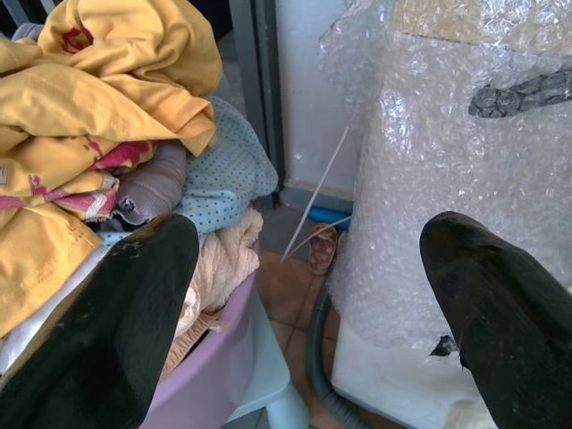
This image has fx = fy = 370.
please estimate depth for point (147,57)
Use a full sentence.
Measured from the camera, point (147,57) is 241 mm away.

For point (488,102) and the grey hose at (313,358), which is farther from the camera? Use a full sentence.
Measured from the camera, the farther of point (488,102) and the grey hose at (313,358) is the grey hose at (313,358).

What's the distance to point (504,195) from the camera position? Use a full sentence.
Point (504,195) has a depth from the camera of 221 mm.

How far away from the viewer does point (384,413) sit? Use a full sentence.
Point (384,413) appears at a camera distance of 744 mm.

